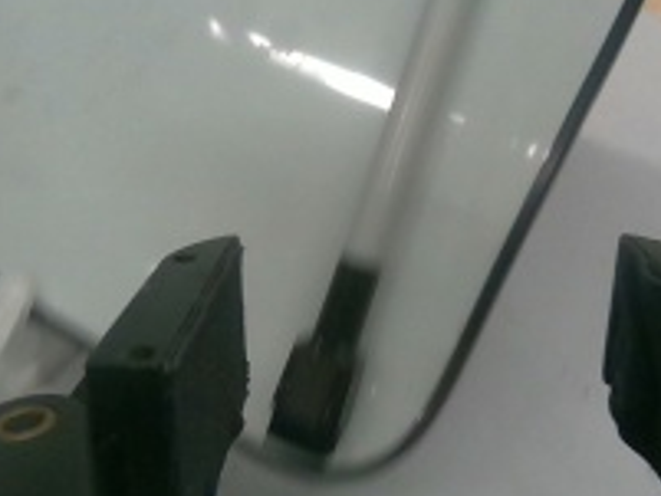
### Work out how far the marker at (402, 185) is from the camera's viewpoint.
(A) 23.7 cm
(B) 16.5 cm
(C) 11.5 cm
B

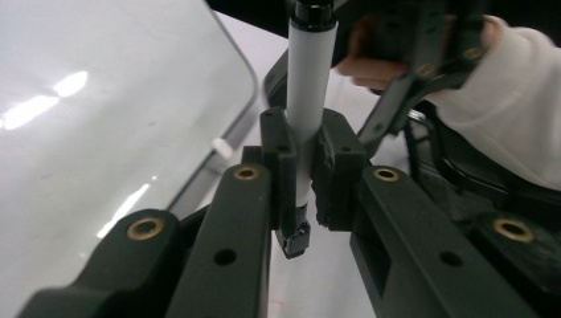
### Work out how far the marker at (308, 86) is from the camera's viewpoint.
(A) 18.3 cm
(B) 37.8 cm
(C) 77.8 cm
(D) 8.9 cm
D

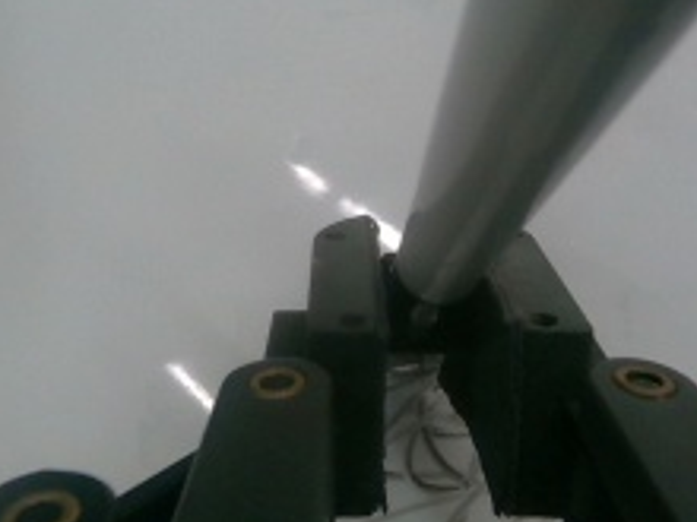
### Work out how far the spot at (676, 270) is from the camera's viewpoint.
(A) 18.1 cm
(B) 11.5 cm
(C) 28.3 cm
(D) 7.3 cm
B

